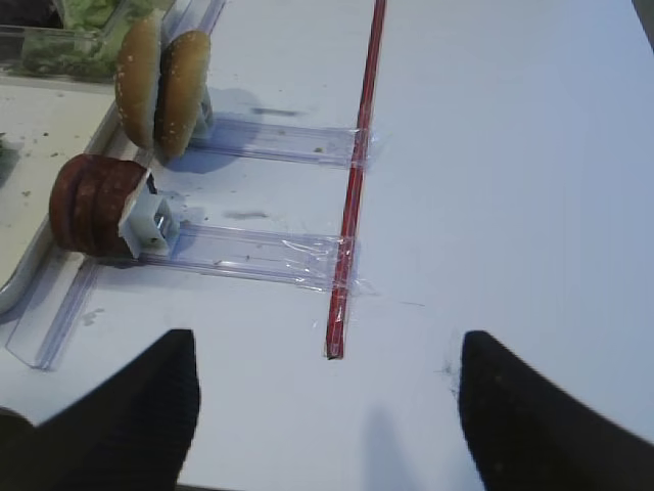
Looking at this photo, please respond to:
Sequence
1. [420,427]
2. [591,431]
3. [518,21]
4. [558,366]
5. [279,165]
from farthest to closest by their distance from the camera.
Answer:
[518,21] > [279,165] > [558,366] > [420,427] > [591,431]

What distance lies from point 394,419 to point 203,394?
109 mm

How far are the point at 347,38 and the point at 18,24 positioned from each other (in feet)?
0.954

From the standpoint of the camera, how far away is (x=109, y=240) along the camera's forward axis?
301 mm

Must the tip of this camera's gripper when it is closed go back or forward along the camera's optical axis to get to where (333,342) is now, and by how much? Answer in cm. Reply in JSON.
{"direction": "forward", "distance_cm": 18.4}

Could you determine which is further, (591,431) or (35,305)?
(35,305)

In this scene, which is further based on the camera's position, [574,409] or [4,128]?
[4,128]

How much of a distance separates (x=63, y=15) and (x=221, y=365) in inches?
14.35

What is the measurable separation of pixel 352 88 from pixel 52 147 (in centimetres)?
25.0

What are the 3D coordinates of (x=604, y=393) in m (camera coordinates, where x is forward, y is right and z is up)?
(0.287, 0.157, -0.093)

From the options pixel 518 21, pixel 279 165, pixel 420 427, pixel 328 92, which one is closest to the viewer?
pixel 420 427

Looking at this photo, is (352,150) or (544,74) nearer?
(352,150)

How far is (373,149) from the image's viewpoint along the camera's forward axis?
400 mm

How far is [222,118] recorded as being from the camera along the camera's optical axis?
413 mm

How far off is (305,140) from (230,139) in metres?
0.060

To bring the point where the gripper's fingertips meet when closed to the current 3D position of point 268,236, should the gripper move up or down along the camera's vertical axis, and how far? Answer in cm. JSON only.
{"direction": "up", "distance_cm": 2.8}

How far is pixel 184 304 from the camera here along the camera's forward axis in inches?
12.52

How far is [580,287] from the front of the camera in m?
0.328

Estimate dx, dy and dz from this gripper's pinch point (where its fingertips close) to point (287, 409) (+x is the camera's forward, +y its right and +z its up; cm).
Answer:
(16.1, -2.3, -6.7)

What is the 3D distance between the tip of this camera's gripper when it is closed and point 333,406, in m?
0.175

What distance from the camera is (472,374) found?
0.358ft

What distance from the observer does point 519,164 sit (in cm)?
39.3

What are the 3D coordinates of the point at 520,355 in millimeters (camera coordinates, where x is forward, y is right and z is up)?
(300, 114, -75)

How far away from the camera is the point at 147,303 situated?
0.318m

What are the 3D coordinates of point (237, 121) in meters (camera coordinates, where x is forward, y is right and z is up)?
(0.412, -0.076, 0.090)

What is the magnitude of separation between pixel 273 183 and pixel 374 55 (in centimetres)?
18.1

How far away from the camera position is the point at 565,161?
39.5 centimetres
